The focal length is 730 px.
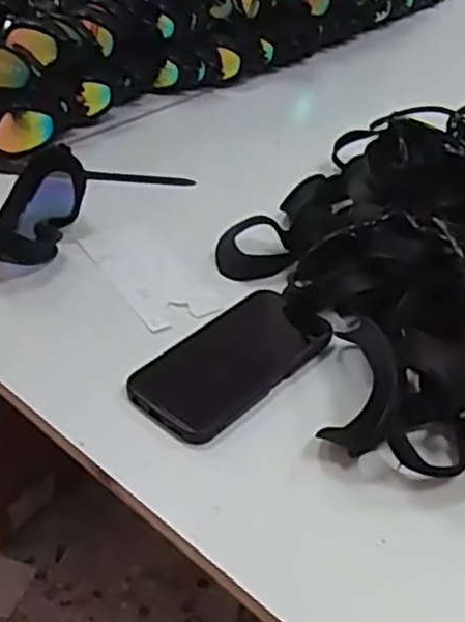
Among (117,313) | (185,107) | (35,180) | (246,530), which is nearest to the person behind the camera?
(246,530)

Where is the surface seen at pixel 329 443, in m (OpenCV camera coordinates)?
(0.067, 0.091, 0.505)

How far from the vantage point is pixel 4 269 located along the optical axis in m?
0.626

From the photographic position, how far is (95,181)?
68.7 cm

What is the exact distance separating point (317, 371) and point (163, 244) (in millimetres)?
203

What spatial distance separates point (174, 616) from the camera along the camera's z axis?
3.897 ft

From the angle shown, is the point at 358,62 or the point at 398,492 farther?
the point at 358,62

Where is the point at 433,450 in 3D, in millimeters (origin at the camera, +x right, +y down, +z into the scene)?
(139, 97, 512)

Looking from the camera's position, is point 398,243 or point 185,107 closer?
point 398,243

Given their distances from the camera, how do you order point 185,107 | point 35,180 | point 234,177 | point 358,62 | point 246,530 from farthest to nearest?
point 358,62, point 185,107, point 234,177, point 35,180, point 246,530

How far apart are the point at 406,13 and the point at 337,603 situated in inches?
41.58

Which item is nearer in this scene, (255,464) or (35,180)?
(255,464)

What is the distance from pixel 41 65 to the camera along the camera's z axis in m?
0.766

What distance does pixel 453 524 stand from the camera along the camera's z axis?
470 millimetres

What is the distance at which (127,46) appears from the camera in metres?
0.863

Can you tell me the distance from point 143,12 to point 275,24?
0.650 ft

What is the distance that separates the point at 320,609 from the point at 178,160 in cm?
50.7

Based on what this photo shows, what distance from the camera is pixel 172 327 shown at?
23.23 inches

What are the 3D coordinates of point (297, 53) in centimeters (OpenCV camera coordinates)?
(9.0, -35.8, 104.0)

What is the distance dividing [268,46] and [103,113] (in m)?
0.282

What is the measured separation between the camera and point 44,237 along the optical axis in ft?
2.157

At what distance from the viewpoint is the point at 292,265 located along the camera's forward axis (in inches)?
25.88

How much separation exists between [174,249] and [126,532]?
0.755 m
